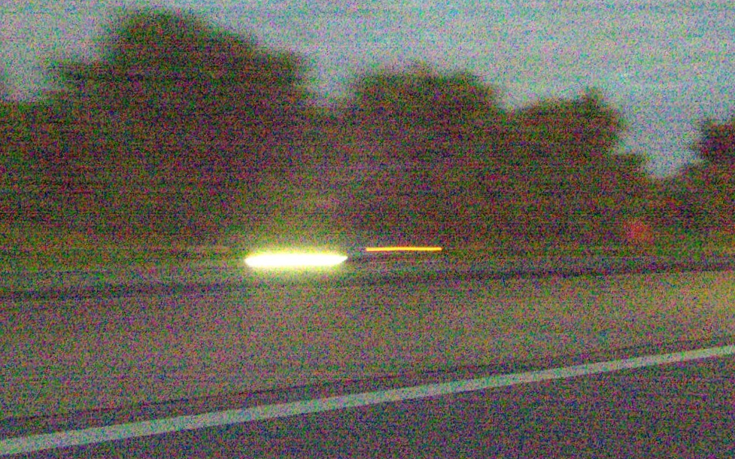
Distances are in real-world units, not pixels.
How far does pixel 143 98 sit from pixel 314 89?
848 cm

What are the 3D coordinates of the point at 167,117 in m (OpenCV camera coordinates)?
(-8.73, -4.68, 31.77)

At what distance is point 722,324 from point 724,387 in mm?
3354

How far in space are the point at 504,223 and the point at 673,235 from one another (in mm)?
14308

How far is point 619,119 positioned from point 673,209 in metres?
8.96

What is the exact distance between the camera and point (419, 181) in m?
37.0

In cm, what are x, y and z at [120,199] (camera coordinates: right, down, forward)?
(-984, -114, 2897)

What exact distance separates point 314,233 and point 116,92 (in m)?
10.5

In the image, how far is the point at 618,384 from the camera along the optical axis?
671 centimetres

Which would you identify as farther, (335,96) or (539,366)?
(335,96)

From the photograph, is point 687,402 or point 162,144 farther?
point 162,144

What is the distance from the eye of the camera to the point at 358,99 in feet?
119

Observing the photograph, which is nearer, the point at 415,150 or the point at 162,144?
the point at 162,144

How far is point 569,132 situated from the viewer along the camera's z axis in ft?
147

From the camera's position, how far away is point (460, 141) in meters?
39.3

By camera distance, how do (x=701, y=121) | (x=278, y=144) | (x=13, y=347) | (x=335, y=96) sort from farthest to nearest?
1. (x=701, y=121)
2. (x=335, y=96)
3. (x=278, y=144)
4. (x=13, y=347)

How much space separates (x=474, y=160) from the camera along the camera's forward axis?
38.7 meters

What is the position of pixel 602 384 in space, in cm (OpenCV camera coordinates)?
(205, 131, 665)

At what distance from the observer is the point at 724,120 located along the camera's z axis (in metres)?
56.0

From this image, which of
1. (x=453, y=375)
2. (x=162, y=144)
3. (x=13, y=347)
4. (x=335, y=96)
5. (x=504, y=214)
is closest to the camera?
(x=13, y=347)

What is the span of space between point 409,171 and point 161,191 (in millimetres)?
12580

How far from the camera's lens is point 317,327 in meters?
6.51

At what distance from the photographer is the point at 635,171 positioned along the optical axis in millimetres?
45774
